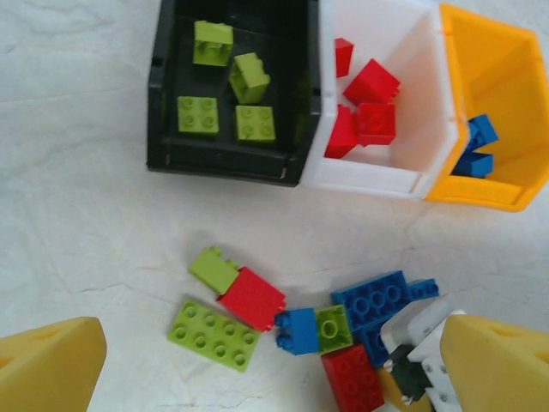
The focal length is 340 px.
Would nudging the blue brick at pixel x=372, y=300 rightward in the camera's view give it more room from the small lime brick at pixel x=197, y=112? Yes.
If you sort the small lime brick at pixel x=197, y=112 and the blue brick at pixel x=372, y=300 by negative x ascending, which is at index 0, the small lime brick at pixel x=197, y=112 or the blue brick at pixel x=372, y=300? The blue brick.
